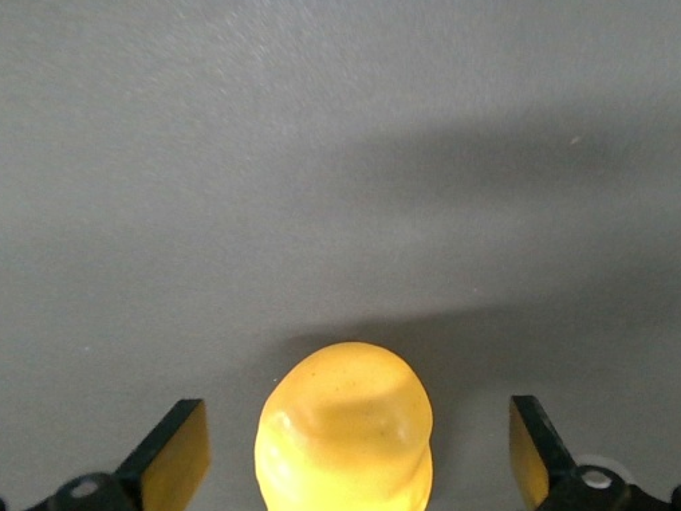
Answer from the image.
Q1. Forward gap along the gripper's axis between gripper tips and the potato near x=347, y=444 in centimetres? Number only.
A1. 0.6

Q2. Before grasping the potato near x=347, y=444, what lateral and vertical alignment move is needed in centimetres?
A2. left by 0.5; down by 0.8

